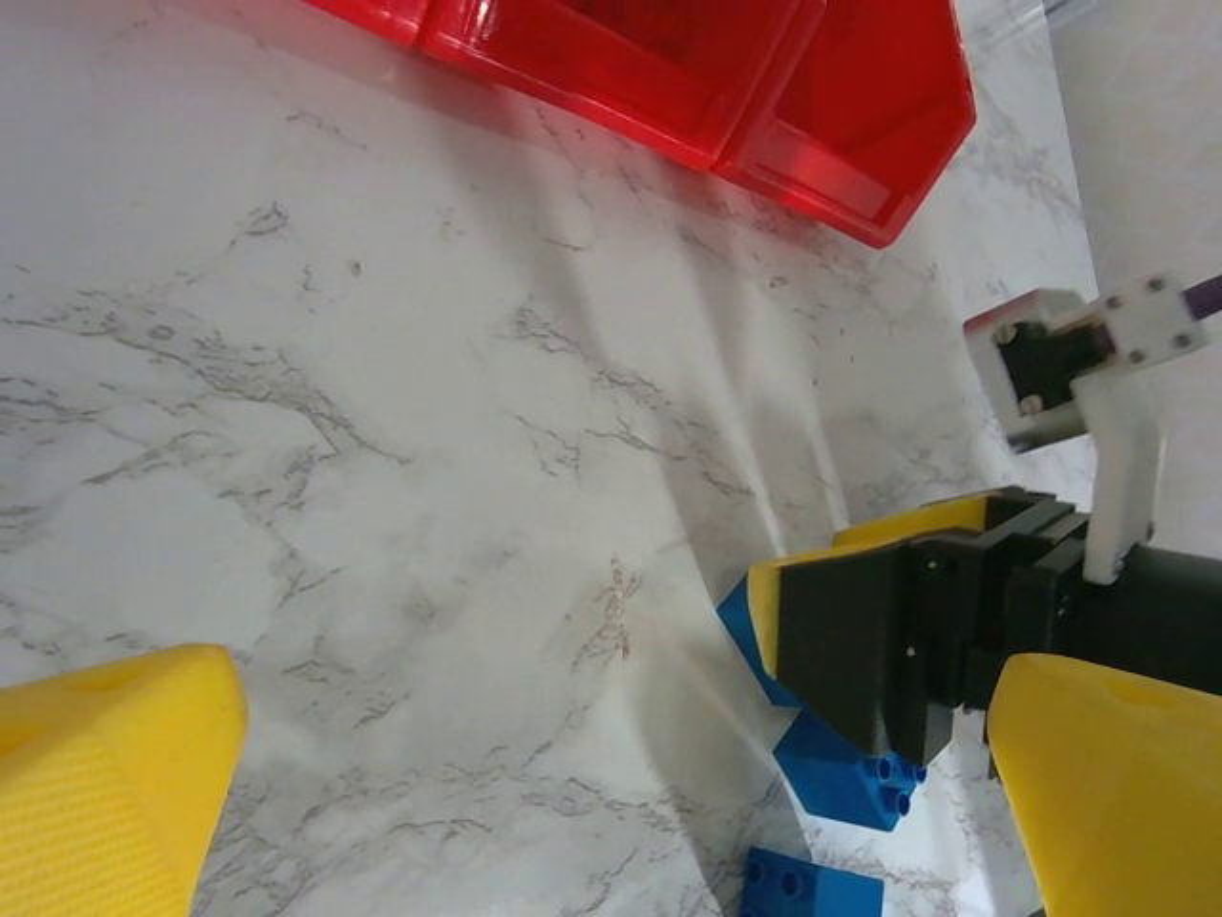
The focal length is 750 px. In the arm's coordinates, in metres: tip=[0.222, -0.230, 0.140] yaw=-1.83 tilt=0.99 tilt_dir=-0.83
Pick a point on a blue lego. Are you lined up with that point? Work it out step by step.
Blue lego: at (783, 887)
Going straight down, the gripper lands at: (303, 668)
Gap right in the image ≈ 0.160 m
Gap up in the image ≈ -0.071 m
Image right, in the arm's axes = (cos(yaw), sin(yaw)) = (cos(-1.83), sin(-1.83)) = (-0.256, -0.967)
Image up, in the arm's axes = (-sin(yaw), cos(yaw)) = (0.967, -0.256)
Move = gap right · image right + gap up · image up = 0.160 · (-0.256, -0.967) + (-0.071) · (0.967, -0.256) = (-0.110, -0.137) m
Target = tip + move = (0.222, -0.230) + (-0.110, -0.137) = (0.112, -0.367) m
Length of the move = √((-0.110)² + (-0.137)²) = 0.176 m
Lined up (within 0.02 m)? 0.176 ≥ 0.02, so no
